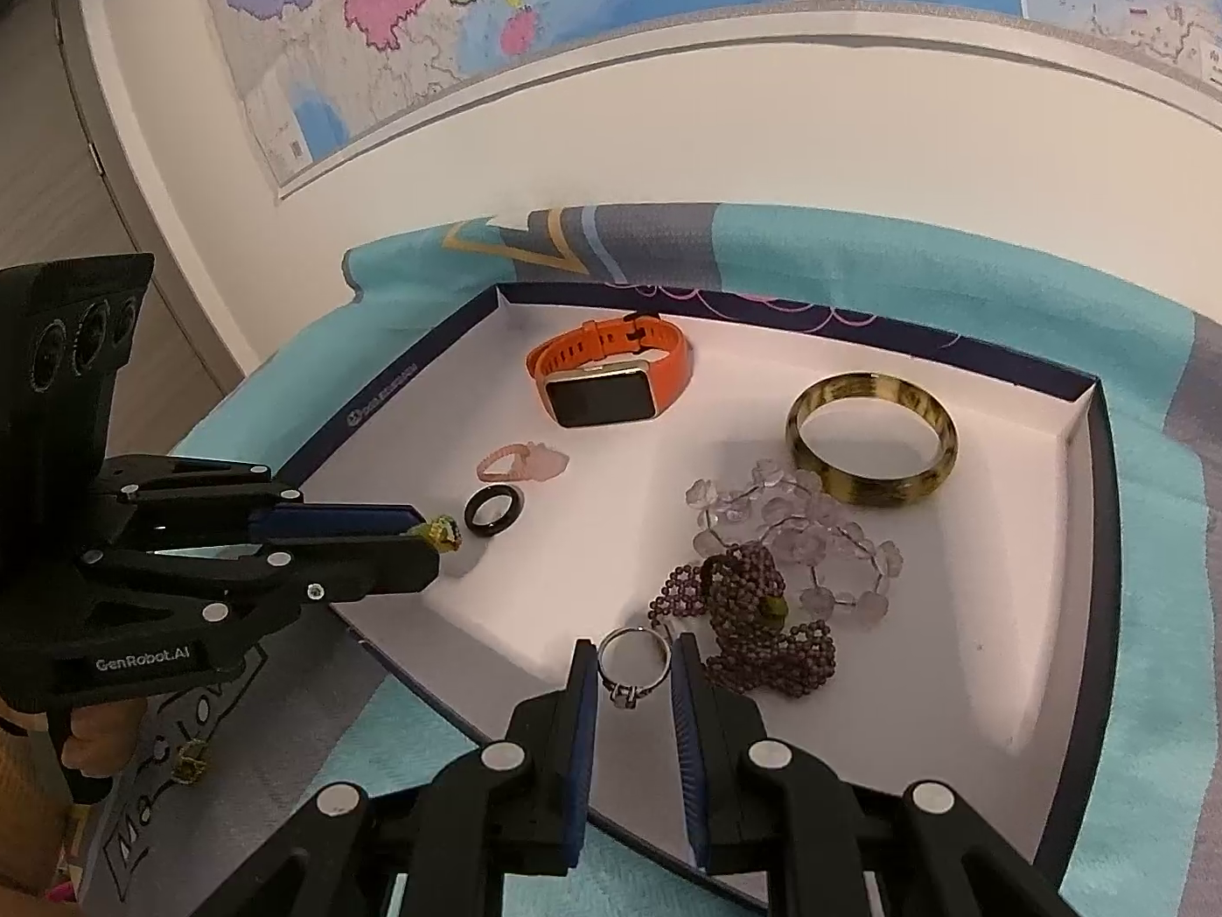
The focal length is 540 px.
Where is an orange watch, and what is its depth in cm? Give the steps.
Location: (629, 389)
Edges: (536, 383), (691, 357)
Size in the image = √((691 − 536)² + (383 − 357)²) = 157 px
Real size ≈ 6.2 cm
Depth = focal length × real size / size in the image = 540 × 6.2 / 157 = 21.3 cm
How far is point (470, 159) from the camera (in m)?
0.321
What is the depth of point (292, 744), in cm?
15.2
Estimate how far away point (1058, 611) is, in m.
0.118
